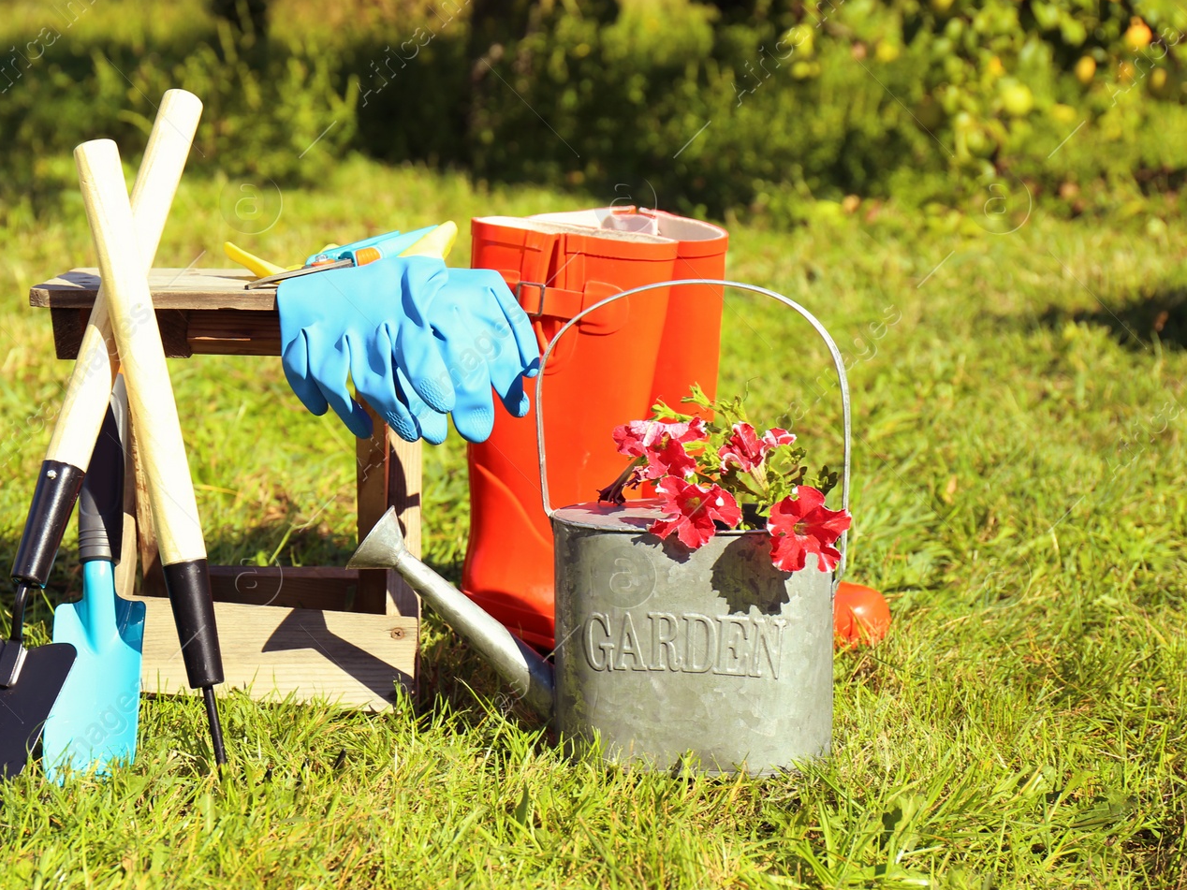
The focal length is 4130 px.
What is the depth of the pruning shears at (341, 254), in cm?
287.4
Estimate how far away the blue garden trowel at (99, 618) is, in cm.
283.5
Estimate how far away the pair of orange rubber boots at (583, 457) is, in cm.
292.8
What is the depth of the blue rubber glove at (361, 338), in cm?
277.7
